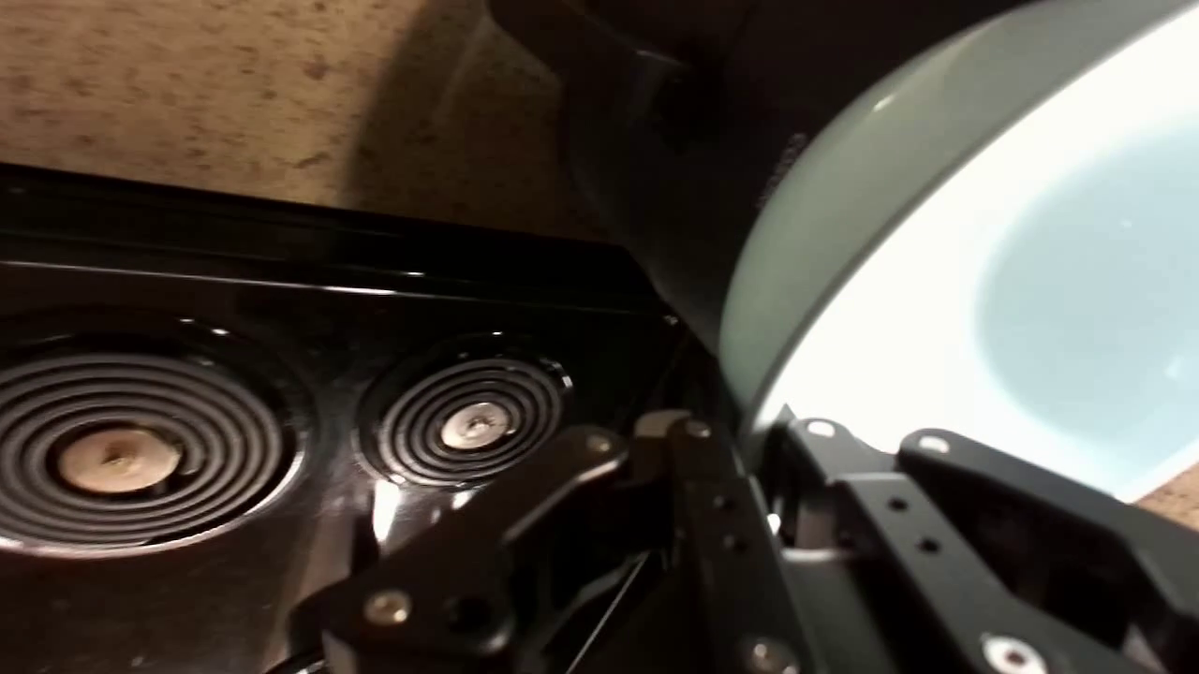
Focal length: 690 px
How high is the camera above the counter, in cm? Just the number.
42.6

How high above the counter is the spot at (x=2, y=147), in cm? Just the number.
0.0

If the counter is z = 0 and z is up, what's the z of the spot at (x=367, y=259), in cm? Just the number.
3.8

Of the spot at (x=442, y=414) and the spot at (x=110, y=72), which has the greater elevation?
spot at (x=442, y=414)

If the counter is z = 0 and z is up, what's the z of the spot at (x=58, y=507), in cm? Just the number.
6.3

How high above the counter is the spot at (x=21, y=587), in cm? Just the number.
5.8

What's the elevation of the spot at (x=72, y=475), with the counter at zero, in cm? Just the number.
6.3

